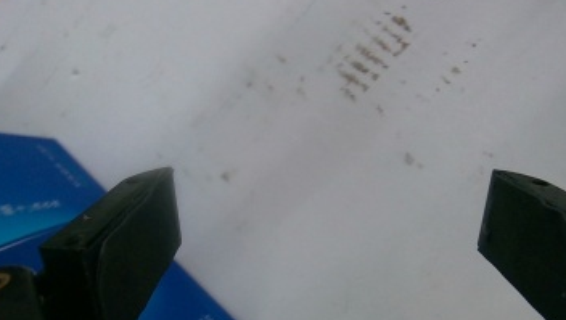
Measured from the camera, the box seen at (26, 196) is 22.3 centimeters away.
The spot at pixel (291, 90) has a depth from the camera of 27.5 centimeters.
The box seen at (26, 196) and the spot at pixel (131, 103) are 10.5 centimeters apart.
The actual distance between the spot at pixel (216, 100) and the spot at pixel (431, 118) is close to 16.8 centimeters.
